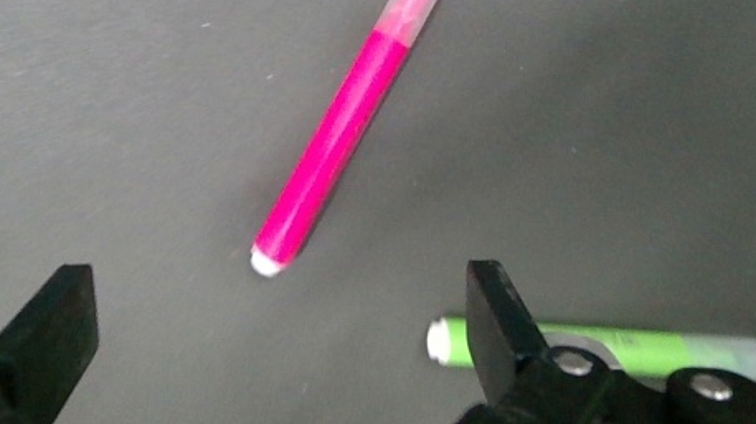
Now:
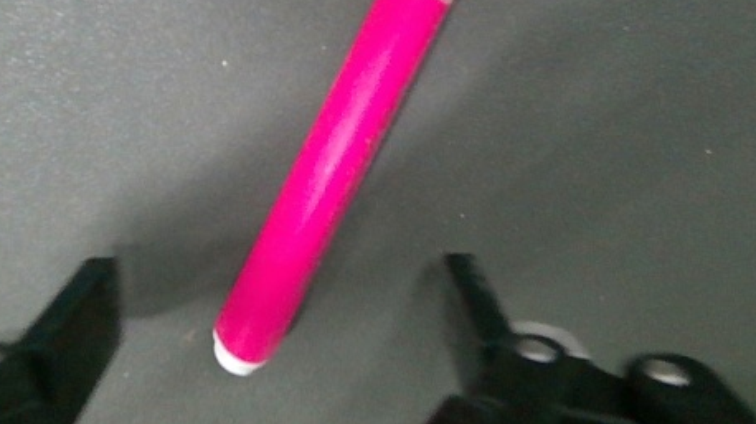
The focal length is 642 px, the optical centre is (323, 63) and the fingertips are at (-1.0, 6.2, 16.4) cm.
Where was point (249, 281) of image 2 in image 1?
[276, 217]
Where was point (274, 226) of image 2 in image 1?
[295, 181]
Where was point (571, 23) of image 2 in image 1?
[487, 63]
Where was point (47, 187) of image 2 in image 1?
[151, 149]
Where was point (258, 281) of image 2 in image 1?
[283, 217]
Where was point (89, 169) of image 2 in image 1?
[178, 139]
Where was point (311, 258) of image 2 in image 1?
[317, 201]
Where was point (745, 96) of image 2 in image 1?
[596, 116]
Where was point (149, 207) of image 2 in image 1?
[215, 164]
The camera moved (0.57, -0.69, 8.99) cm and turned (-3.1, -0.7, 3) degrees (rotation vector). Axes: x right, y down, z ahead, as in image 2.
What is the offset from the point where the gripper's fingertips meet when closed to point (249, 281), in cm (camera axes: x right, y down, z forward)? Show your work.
In image 1: (276, 217)
Lens distortion: small
Corrected for the turn = (276, 217) rotated by (3.1, 0.7, -3) degrees = (291, 183)
Shift in y = 183 - 281 = -98 px
Pixels from centre = 183 - 63 = 120 px
Depth = (focal length * move down - pixels from centre * move ahead) / shift = (642 * (-0.69) - 120 * 8.99) / (-98) = (-442.98 - 1078.8) / (-98) = -1521.78 / (-98) = 15.5 cm
Right of the camera = (x - centre x) * depth / focal length = (249 - 323) * 15.5 / 642 = -1.8 cm
Down from the camera = (y - centre y) * depth / focal length = (281 - 63) * 15.5 / 642 = 5.3 cm
Offset = (right, down, depth) - fingertips = (-1.8, 5.3, 15.5) - (-1.0, 6.2, 16.4) = (-0.8, -0.9, -0.9) cm
Between the fingers? maybe
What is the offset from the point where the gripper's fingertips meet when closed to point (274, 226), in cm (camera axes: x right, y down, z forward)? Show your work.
In image 1: (295, 181)
Lens distortion: small
Corrected for the turn = (295, 181) rotated by (3.1, 0.7, -3) degrees = (308, 146)
Shift in y = 146 - 226 = -80 px
Pixels from centre = 146 - 63 = 83 px
Depth = (focal length * move down - pixels from centre * move ahead) / shift = (642 * (-0.69) - 83 * 8.99) / (-80) = (-442.98 - 746.17) / (-80) = -1189.15 / (-80) = 14.9 cm
Right of the camera = (x - centre x) * depth / focal length = (274 - 323) * 14.9 / 642 = -1.1 cm
Down from the camera = (y - centre y) * depth / focal length = (226 - 63) * 14.9 / 642 = 3.8 cm
Offset = (right, down, depth) - fingertips = (-1.1, 3.8, 14.9) - (-1.0, 6.2, 16.4) = (-0.1, -2.4, -1.5) cm
Between the fingers? no
